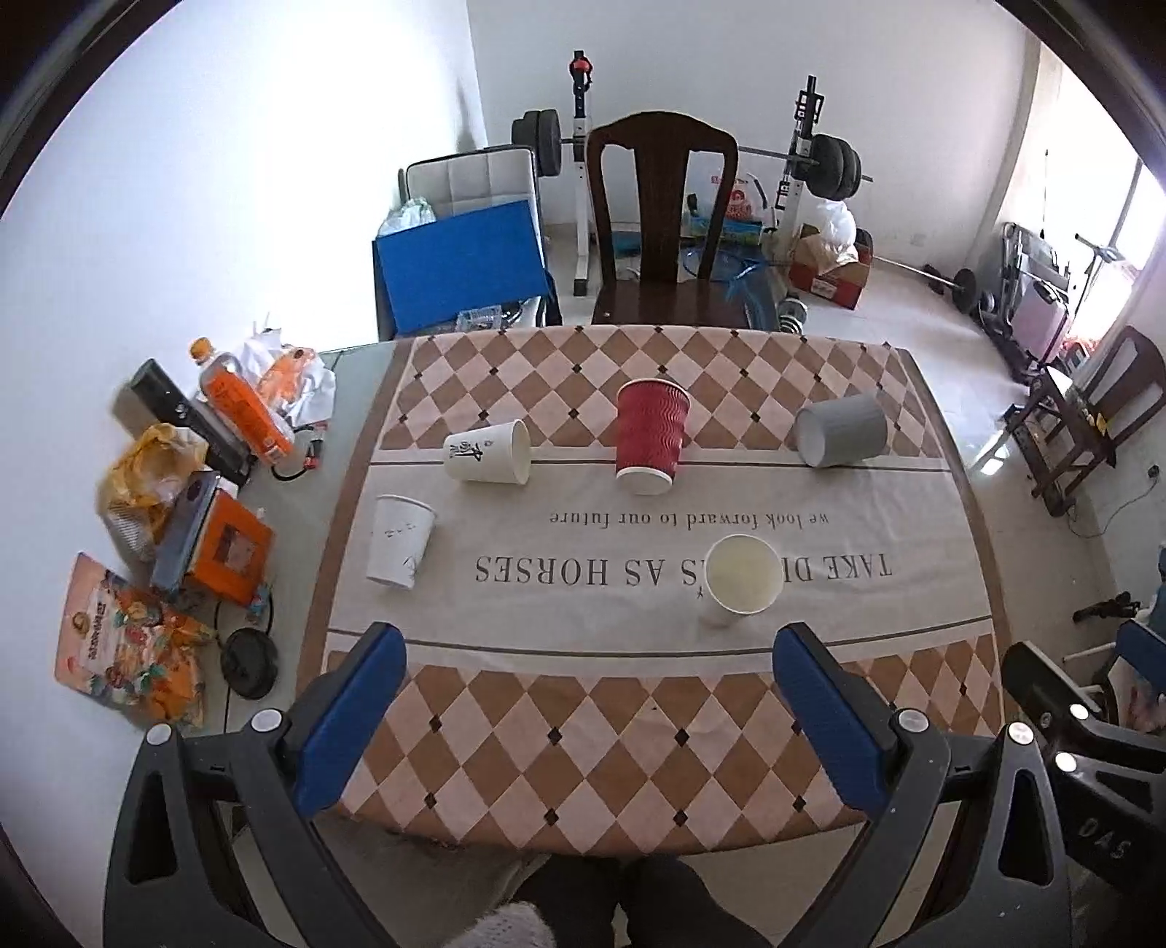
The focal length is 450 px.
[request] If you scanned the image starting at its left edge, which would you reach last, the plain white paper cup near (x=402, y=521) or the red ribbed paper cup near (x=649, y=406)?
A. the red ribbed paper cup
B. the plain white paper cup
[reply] A
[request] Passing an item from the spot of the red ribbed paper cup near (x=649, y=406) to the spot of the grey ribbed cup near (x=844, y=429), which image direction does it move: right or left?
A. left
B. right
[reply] B
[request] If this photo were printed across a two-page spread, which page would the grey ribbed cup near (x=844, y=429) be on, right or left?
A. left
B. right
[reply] B
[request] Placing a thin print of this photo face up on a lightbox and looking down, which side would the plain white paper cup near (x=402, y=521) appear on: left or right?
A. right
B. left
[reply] B
